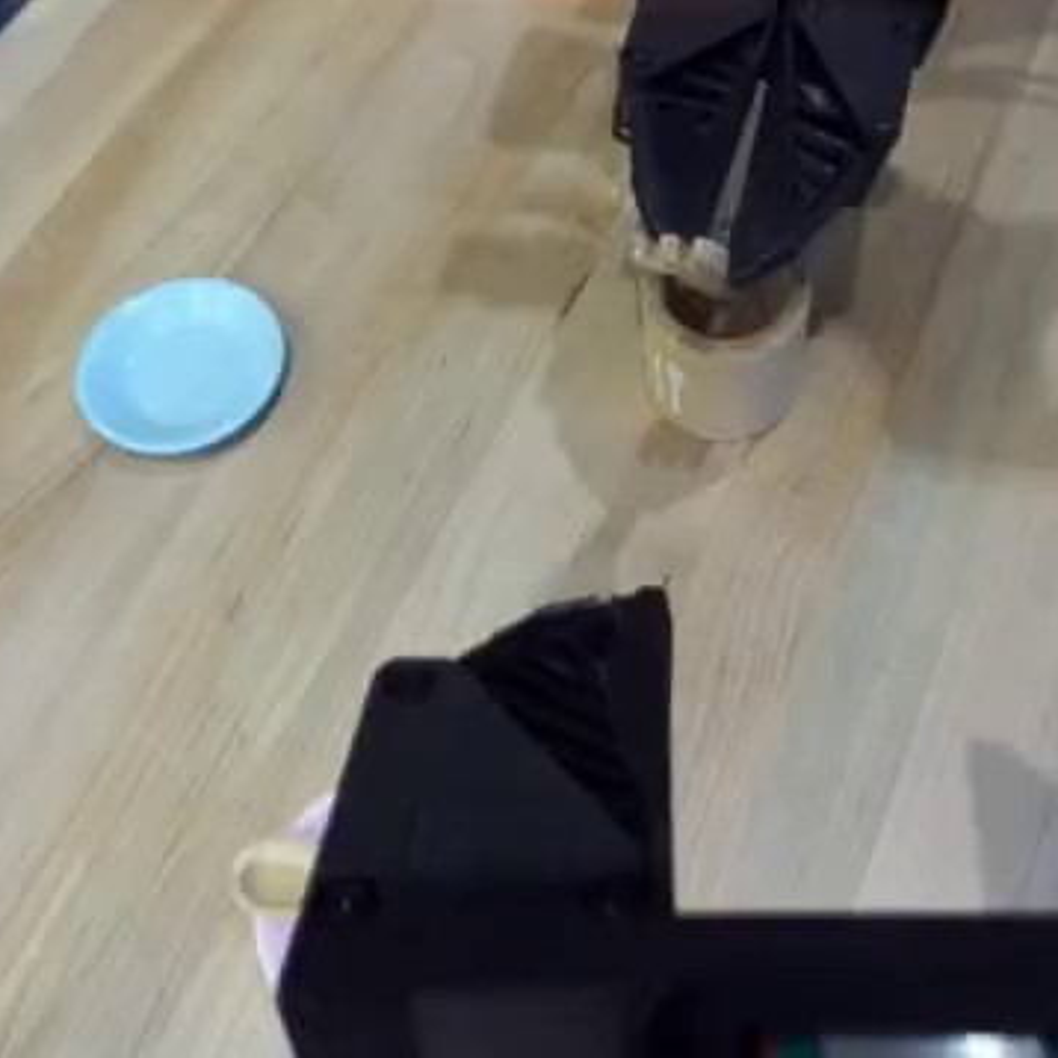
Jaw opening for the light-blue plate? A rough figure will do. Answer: Roughly 0.08 meters.
